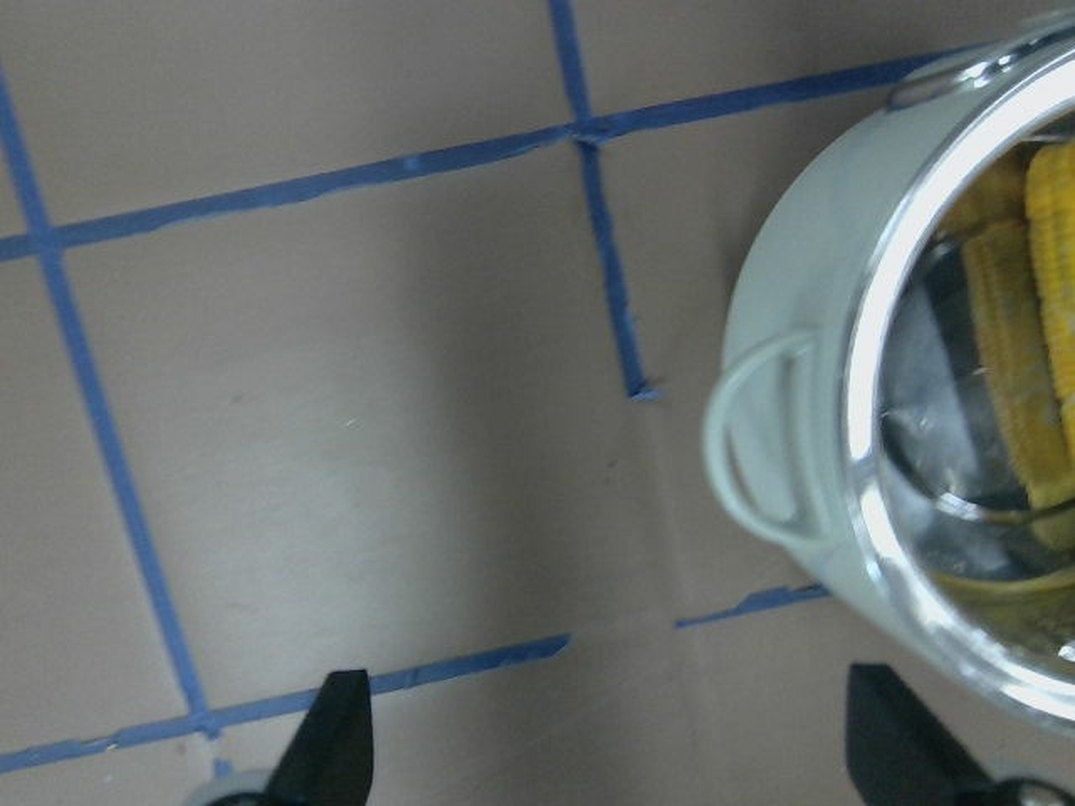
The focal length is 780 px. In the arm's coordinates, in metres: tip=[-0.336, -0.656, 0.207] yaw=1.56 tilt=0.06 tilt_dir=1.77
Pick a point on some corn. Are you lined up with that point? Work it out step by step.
Corn: at (998, 269)
Going straight down, the gripper lands at: (546, 481)
Error right in the picture ~ 0.193 m
Error up in the picture ~ 0.094 m
Picture right, in the arm's axes = (cos(yaw), sin(yaw)) = (cos(1.56), sin(1.56)) = (0.011, 1.000)
Picture up, in the arm's axes = (-sin(yaw), cos(yaw)) = (-1.000, 0.011)
Move = error right * picture right + error up * picture up = 0.193 * (0.011, 1.000) + 0.094 * (-1.000, 0.011) = (-0.092, 0.194) m
Target = tip + move = (-0.336, -0.656) + (-0.092, 0.194) = (-0.428, -0.462) m
Distance to move = sqrt((-0.092)**2 + 0.194**2) = 0.215 m
Lined up (within 0.02 m)? 0.215 >= 0.02, so no
